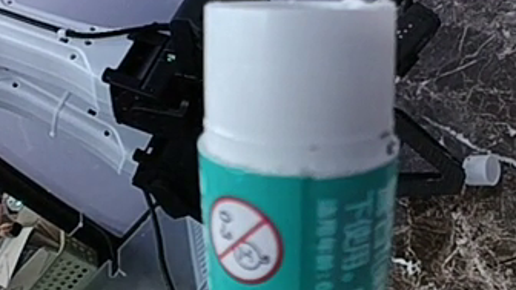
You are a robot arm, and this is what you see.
1. Along its longest axis, how long is the small white cap located at (x=298, y=72) (metres)? Digits only.
0.020
2. The small white cap located at (x=298, y=72) — depth (metres)? Digits only.
0.050
3. How wide do my fingers need to spread to hold the small white cap located at (x=298, y=72) (metres)? Digits only.
0.014
4. Please give distance of the teal-and-white glue stick located at (x=298, y=146) from the small white cap located at (x=298, y=72). (in metres) Digits only.
0.007
5. Give me the range from the camera to the teal-and-white glue stick. (in metres) Digits only.
0.051
